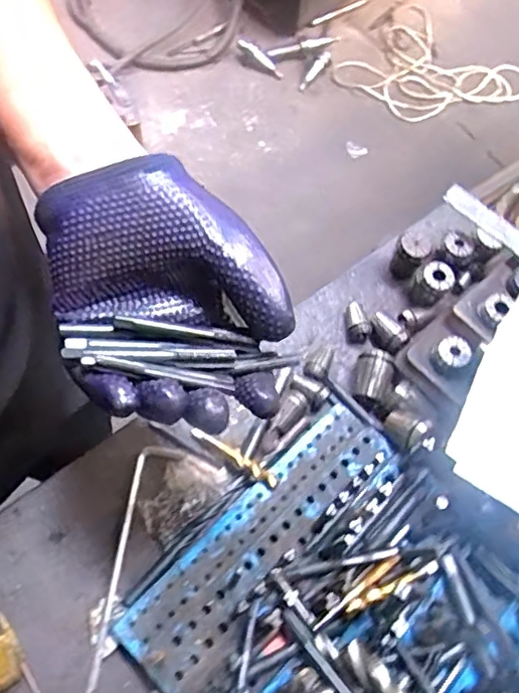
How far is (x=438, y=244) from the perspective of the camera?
1.820ft

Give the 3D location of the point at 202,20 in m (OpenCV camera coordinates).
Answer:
(-0.168, -0.968, 1.854)

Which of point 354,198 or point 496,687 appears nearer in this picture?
point 496,687

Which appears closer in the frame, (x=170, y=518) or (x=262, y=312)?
(x=262, y=312)

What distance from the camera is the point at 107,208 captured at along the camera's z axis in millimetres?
321

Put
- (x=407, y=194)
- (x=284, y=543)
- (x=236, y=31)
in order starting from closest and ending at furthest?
(x=284, y=543) → (x=407, y=194) → (x=236, y=31)

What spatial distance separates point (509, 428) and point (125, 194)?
1.457 feet

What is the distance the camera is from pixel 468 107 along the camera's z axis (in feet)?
6.030

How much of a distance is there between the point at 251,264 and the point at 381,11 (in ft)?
6.284

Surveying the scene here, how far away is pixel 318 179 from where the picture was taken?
171.6cm

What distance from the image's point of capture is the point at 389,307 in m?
0.540

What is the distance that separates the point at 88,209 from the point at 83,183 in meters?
0.013

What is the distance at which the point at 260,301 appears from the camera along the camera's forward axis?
1.050 ft

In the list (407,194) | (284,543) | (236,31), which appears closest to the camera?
(284,543)

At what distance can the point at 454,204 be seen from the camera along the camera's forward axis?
54.2 cm

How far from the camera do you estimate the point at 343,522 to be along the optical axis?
17.00 inches

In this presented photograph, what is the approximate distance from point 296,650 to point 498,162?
1.535 m

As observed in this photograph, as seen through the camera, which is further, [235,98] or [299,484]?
[235,98]

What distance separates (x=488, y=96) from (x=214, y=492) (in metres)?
1.781

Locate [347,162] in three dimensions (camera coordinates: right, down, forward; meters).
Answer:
(0.246, -0.512, 1.714)

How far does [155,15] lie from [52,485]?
1821 mm

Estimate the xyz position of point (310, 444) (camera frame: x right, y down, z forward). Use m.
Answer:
(0.039, 0.076, 0.472)

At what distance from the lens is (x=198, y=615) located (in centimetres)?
40.8
